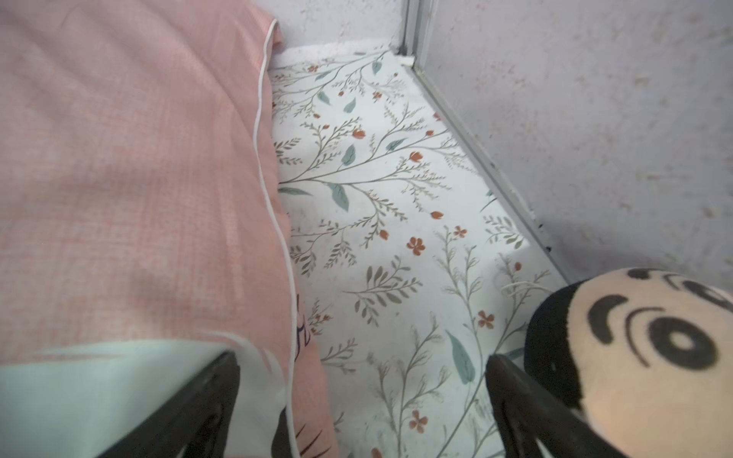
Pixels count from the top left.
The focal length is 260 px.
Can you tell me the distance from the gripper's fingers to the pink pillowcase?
0.121 m
